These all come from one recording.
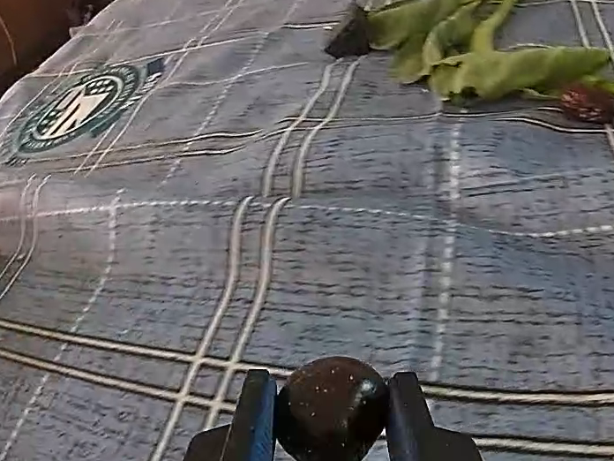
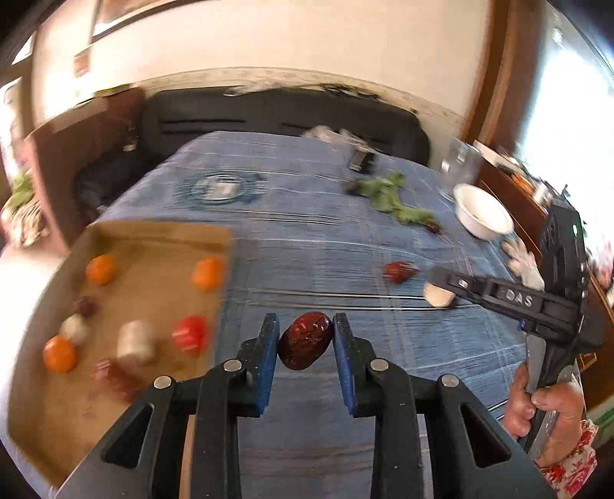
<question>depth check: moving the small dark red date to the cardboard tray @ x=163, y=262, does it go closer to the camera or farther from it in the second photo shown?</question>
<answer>farther</answer>
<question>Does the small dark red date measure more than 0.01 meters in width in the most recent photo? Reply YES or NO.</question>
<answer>YES</answer>
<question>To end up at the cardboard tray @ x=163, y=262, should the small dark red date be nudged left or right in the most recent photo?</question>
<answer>left</answer>
